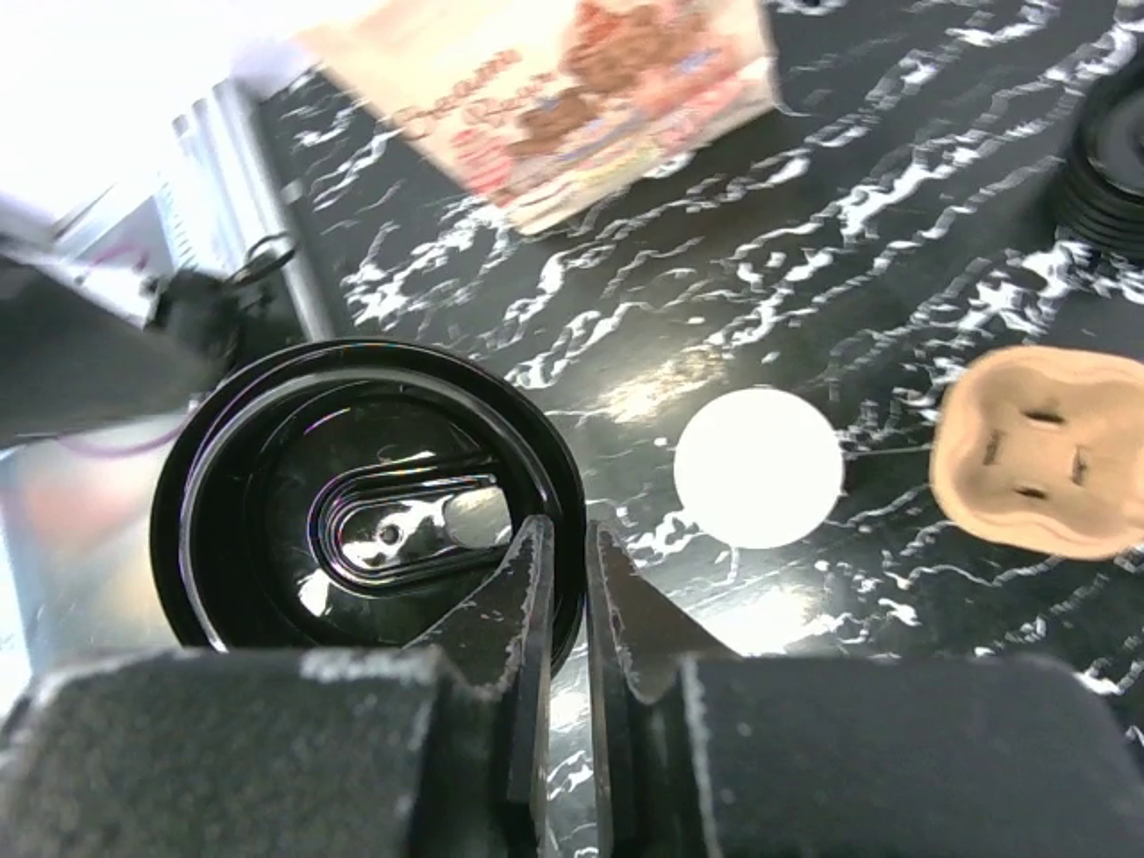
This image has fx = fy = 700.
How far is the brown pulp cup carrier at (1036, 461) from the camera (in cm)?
36.7
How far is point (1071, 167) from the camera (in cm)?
38.8
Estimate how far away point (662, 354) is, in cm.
51.1
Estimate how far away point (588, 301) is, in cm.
53.7
